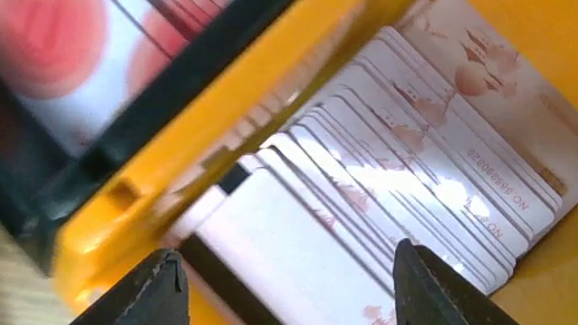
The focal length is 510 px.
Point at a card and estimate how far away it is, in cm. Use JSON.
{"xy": [526, 110], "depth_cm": 16.7}
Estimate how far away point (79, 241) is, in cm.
11.5
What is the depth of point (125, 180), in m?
0.114
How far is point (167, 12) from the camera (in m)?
0.178
